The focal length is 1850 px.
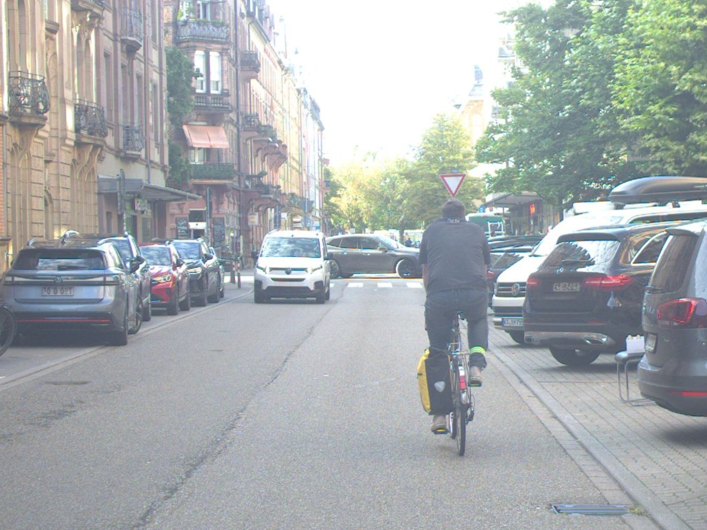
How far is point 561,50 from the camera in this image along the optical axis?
5714cm

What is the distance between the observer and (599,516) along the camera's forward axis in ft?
34.2

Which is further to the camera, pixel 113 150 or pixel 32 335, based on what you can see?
pixel 113 150

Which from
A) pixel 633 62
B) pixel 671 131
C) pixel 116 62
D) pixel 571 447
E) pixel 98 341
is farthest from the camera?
pixel 116 62

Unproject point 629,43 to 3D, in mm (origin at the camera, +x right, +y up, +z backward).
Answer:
(7376, 5888, -49230)

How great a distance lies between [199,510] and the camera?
1045cm

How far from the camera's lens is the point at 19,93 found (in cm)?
4021

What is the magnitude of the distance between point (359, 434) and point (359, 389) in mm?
4391

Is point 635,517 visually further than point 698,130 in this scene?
No

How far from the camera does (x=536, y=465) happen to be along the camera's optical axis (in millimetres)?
12739

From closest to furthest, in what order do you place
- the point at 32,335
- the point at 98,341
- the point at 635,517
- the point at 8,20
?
the point at 635,517 < the point at 32,335 < the point at 98,341 < the point at 8,20

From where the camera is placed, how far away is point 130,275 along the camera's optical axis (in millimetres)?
26293

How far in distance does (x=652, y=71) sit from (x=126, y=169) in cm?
1774

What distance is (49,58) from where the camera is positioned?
43.4 m

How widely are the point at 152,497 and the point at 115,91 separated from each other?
43.2m

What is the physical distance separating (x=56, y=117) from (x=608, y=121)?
19243 millimetres

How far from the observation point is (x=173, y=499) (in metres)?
11.0

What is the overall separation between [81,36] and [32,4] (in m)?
5.29

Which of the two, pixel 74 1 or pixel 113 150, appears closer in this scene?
pixel 74 1

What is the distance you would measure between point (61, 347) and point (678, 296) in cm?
1432

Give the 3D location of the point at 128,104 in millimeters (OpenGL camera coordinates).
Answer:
(-6840, 4866, -56448)

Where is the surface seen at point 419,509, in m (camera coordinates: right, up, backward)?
(0.38, -1.40, -10.65)

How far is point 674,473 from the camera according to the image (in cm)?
1232
